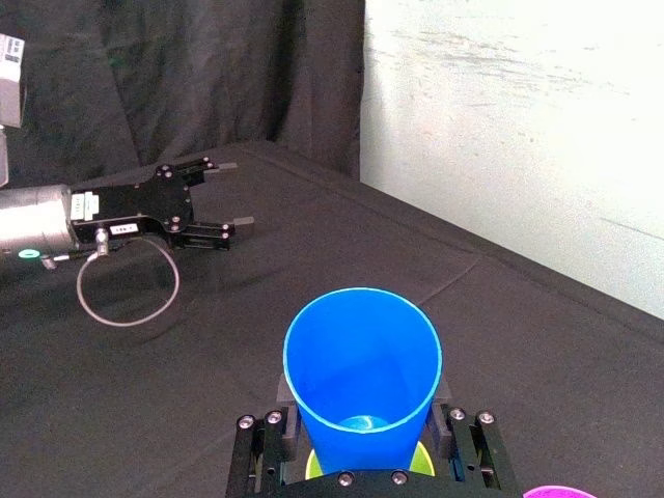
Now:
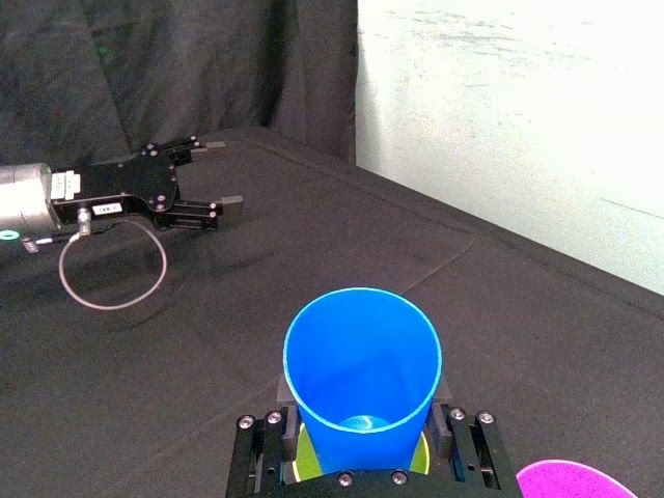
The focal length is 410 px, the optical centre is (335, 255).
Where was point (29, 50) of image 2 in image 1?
[47, 68]
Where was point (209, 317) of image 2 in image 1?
[219, 334]
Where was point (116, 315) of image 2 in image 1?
[130, 332]
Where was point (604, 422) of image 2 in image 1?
[602, 445]
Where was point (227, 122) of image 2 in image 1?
[235, 136]
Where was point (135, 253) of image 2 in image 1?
[147, 268]
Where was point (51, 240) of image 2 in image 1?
[68, 257]
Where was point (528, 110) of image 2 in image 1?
[531, 130]
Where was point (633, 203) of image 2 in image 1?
[633, 224]
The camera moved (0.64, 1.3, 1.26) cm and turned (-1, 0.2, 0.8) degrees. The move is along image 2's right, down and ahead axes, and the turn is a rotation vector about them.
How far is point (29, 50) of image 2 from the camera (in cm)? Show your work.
Match in image 1: (47, 68)
Lens distortion: small
Corrected for the turn = (47, 68) rotated by (1, -0.2, -0.8) degrees = (40, 63)
Disparity in y = 63 - 50 = 13 px
Pixels from centre = 63 - 255 = -192 px
Depth = (focal length × move down - pixels from centre × move ahead) / disparity = (410 × 1.3 - (-192) × 1.26) / 13 = (533 - (-241.92)) / 13 = 774.92 / 13 = 59.6 cm
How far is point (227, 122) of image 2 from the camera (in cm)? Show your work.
Match in image 1: (235, 136)
Lens distortion: small
Corrected for the turn = (235, 136) rotated by (1, -0.2, -0.8) degrees = (231, 130)
Disparity in y = 130 - 122 = 8 px, too small to triangulate
Depth by eye ≈ 83.2 cm
